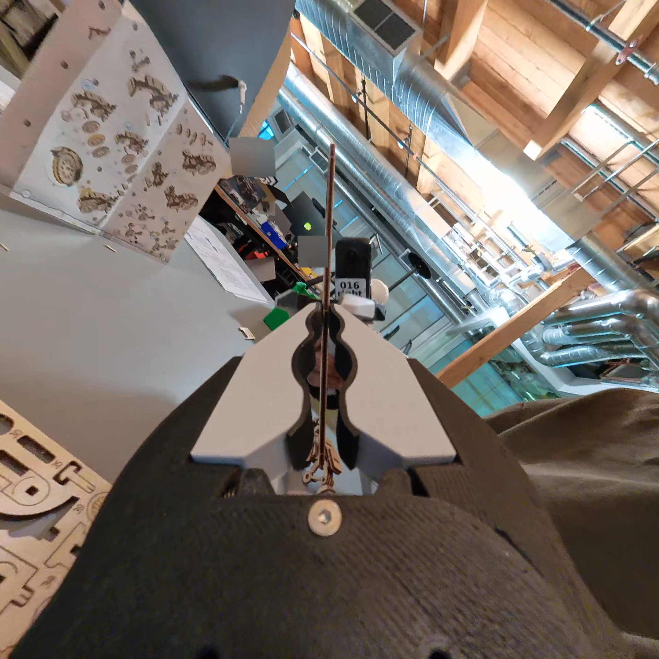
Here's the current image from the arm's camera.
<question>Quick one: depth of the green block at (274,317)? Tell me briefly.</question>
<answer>The estimated depth of the green block at (274,317) from the camera is 55.6 cm.</answer>
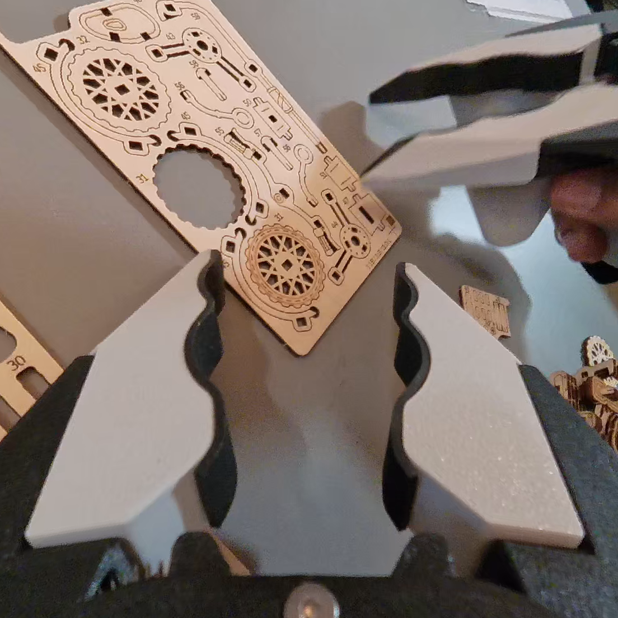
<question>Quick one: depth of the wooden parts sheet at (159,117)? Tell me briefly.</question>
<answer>The estimated depth of the wooden parts sheet at (159,117) from the camera is 16.1 cm.</answer>
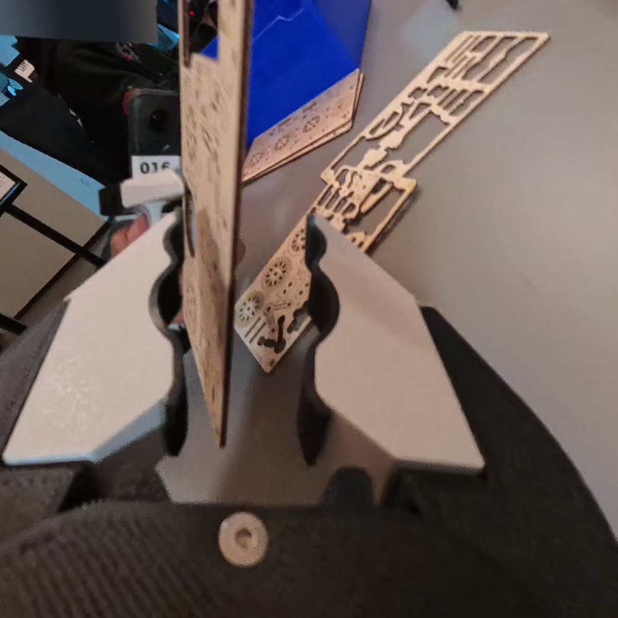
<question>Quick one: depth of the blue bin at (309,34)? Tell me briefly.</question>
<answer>The estimated depth of the blue bin at (309,34) from the camera is 39.5 cm.</answer>
